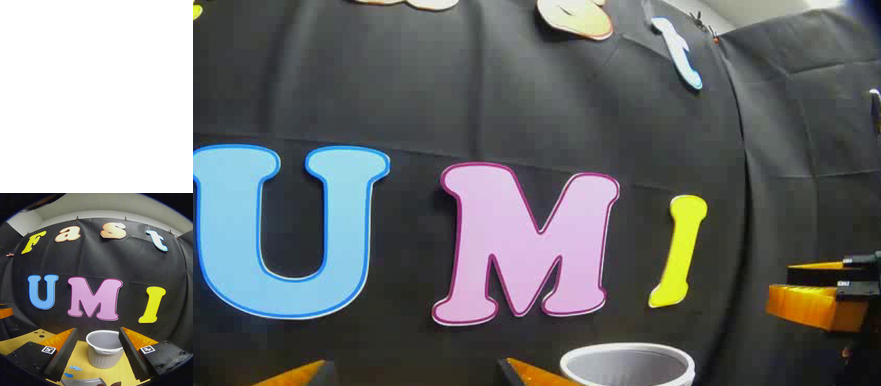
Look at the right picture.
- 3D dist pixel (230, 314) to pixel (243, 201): 140 mm
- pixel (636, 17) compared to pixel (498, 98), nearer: pixel (498, 98)
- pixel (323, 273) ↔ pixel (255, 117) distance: 194 mm
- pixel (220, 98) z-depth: 214 mm
